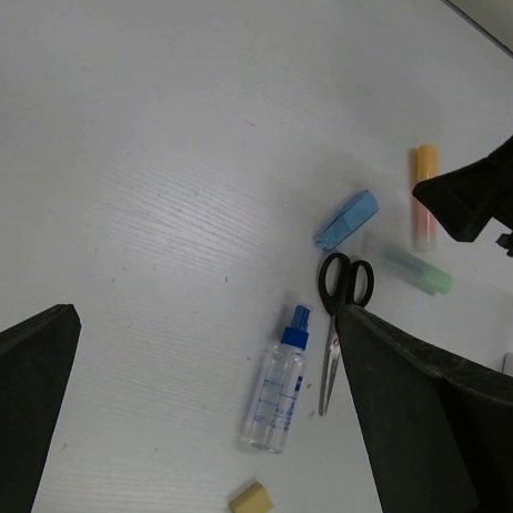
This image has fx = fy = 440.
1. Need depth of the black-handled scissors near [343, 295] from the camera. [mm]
427 mm.
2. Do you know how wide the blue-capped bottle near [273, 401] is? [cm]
3.7 cm.
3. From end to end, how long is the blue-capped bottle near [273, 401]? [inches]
5.0 in.
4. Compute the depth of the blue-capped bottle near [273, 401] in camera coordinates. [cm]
36.9 cm.
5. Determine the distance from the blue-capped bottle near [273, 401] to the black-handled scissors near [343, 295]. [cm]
12.8 cm.
